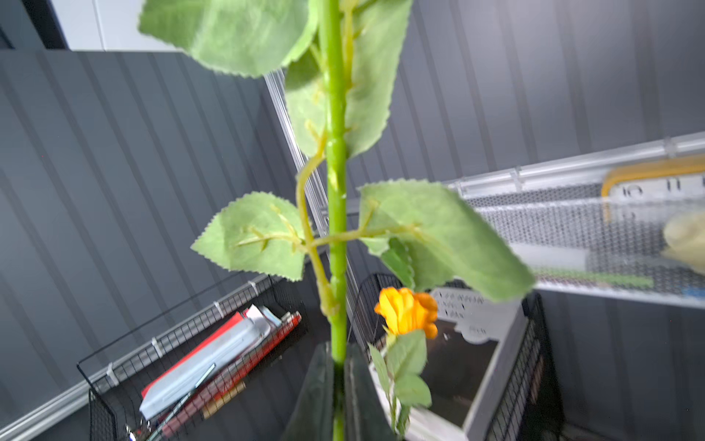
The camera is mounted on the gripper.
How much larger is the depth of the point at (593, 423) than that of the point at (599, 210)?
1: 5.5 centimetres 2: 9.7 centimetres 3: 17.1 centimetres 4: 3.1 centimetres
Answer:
3
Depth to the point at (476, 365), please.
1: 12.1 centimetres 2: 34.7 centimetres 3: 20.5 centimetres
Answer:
2
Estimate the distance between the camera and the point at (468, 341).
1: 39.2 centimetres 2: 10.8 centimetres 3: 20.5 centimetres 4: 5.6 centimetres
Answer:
1
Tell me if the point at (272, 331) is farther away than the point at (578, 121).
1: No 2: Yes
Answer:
2
